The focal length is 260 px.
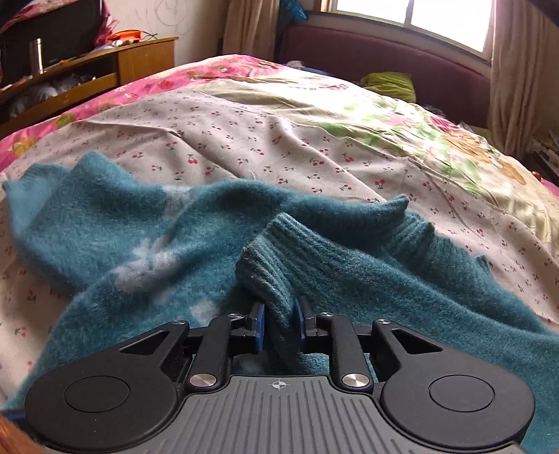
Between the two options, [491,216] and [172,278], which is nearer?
[172,278]

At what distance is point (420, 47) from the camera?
125.6cm

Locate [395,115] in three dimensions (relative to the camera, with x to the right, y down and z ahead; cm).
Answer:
(30.2, -33.2, 57.9)

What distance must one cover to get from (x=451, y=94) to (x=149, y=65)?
1790mm

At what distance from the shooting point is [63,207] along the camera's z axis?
0.167 m

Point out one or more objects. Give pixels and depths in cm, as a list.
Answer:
- floral cover [401,118]: 56.4 cm
- wooden cabinet [115,70]: 82.1 cm
- sweater [139,244]: 18.1 cm

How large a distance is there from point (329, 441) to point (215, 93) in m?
0.532

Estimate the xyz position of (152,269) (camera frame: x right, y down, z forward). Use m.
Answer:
(-0.077, 0.017, 0.144)

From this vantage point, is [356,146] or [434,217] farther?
[356,146]

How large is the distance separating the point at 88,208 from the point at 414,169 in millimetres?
378

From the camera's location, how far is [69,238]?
155 millimetres

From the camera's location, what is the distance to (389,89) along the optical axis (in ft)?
4.189

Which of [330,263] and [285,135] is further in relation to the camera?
[285,135]

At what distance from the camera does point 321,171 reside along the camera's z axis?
285 millimetres

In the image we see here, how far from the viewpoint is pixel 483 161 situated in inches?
17.60

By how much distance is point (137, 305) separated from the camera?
0.136 m

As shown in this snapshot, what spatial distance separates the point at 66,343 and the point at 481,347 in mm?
263

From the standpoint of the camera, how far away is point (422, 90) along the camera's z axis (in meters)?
1.325
